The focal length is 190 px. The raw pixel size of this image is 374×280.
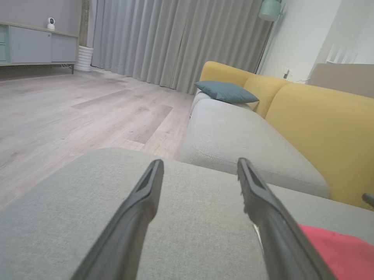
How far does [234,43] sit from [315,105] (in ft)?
9.46

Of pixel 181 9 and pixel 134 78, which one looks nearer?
pixel 181 9

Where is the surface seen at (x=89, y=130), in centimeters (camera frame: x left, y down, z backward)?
(65.1, -6.6, -131.7)

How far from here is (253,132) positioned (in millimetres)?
895

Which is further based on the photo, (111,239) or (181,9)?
(181,9)

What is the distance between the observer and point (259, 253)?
0.26m

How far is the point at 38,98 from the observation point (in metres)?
1.62

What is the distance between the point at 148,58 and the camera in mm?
3619

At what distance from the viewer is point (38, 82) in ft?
6.50

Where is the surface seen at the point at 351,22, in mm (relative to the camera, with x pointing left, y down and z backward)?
(-1385, -1000, -1499)

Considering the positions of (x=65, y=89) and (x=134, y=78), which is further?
(x=134, y=78)

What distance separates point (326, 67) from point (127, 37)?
3.24 metres

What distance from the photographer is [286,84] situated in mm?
1590

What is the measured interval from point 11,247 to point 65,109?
1559 mm

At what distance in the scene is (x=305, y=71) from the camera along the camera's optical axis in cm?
174.9

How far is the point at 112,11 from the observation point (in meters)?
3.41

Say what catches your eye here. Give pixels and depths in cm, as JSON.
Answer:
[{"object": "blue pillow", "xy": [226, 91], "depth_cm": 168.9}]

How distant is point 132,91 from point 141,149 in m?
1.69
